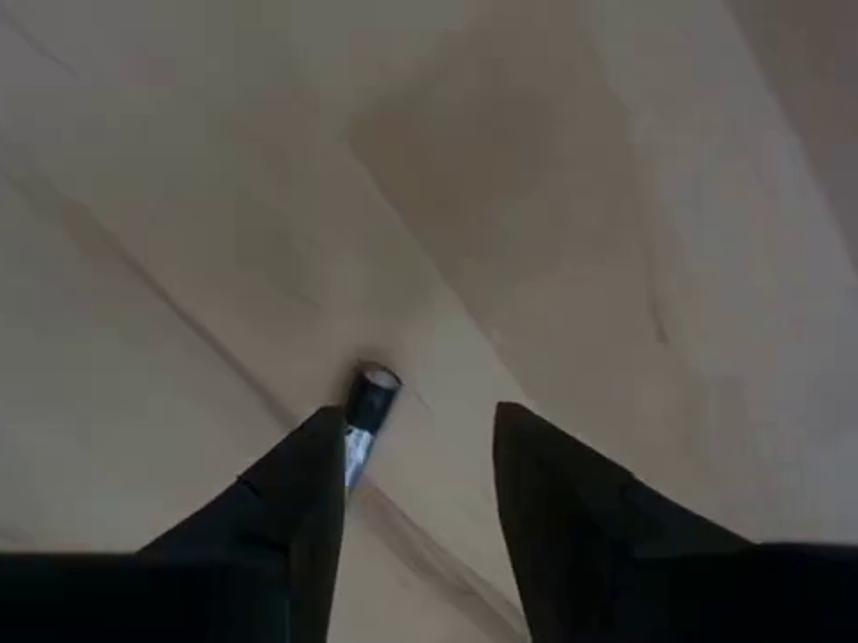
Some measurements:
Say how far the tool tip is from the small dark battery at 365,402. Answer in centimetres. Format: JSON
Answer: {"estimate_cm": 2.5}
